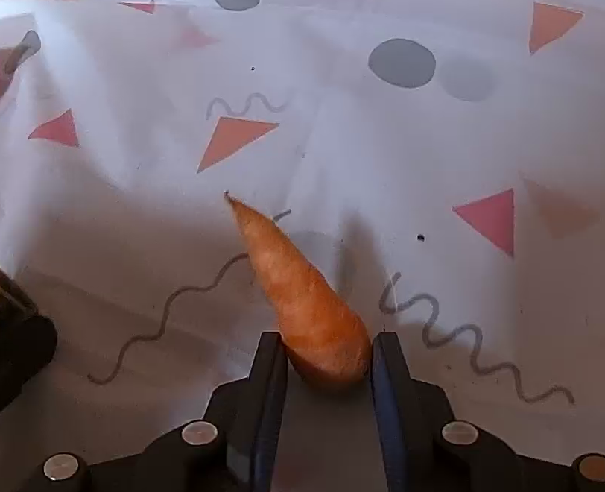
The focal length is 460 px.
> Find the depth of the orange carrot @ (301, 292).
4.9 inches
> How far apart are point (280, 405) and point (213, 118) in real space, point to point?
4.9 inches
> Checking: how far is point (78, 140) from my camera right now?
7.1 inches
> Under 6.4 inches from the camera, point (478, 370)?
Yes
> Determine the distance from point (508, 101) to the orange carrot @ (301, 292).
5.1 inches
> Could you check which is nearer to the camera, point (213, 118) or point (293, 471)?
Point (293, 471)
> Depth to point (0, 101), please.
7.9 inches
